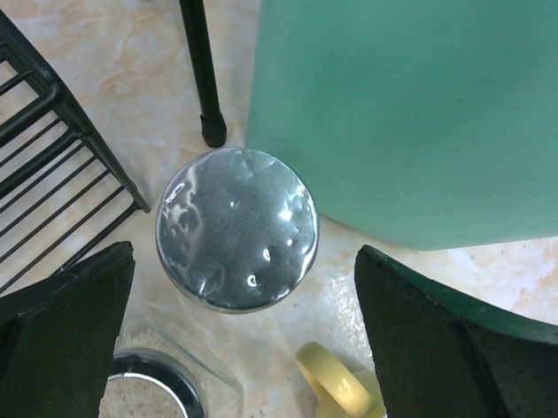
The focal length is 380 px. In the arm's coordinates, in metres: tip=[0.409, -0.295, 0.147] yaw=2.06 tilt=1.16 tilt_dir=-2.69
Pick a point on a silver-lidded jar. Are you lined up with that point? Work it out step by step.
Silver-lidded jar: at (237, 228)
Spot straight below the gripper: (240, 255)
Offset right in the picture ≈ -0.003 m
Offset up in the picture ≈ 0.005 m
Picture right, in the arm's axes = (cos(yaw), sin(yaw)) = (cos(2.06), sin(2.06)) = (-0.470, 0.883)
Picture up, in the arm's axes = (-sin(yaw), cos(yaw)) = (-0.883, -0.470)
Move = offset right × picture right + offset up × picture up = -0.003 × (-0.470, 0.883) + 0.005 × (-0.883, -0.470) = (-0.003, -0.005) m
Goal = tip + move = (0.409, -0.295) + (-0.003, -0.005) = (0.406, -0.300) m
Distance to move = √((-0.003)² + (-0.005)²) = 0.006 m
Lined up (within 0.02 m)? 0.006 < 0.02, so yes
